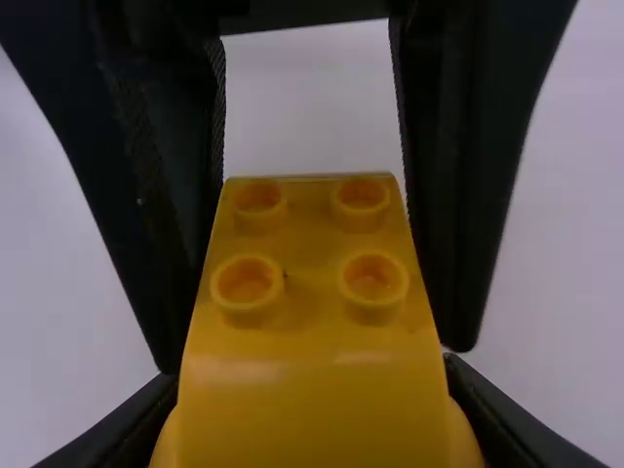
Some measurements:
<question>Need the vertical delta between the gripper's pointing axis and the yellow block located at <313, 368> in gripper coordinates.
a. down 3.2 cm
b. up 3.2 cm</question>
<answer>b</answer>
